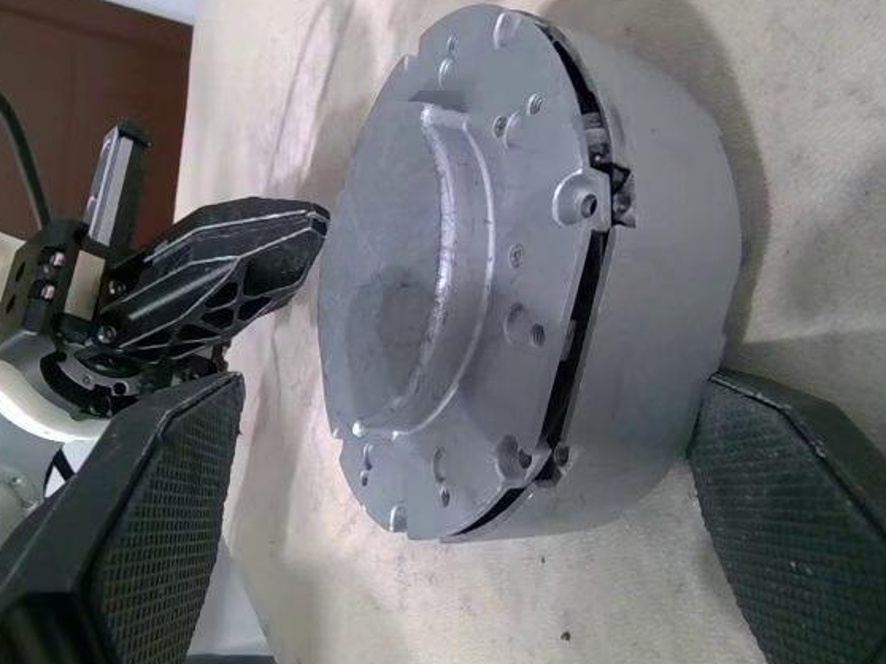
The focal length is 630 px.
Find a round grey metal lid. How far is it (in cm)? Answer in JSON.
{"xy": [469, 212], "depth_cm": 8.8}
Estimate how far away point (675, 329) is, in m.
0.079
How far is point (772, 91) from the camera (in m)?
0.090
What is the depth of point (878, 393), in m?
0.080
